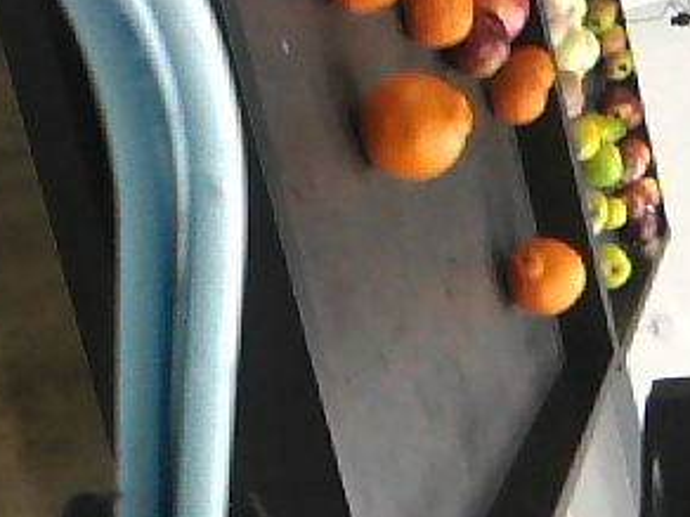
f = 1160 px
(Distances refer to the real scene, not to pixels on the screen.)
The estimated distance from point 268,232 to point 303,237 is 200 mm.
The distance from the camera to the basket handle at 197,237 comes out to 87 mm.
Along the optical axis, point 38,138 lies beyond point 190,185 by 660 mm.
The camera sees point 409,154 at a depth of 1048 mm.
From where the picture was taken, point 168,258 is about 87 mm away.
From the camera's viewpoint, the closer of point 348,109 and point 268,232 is point 268,232.
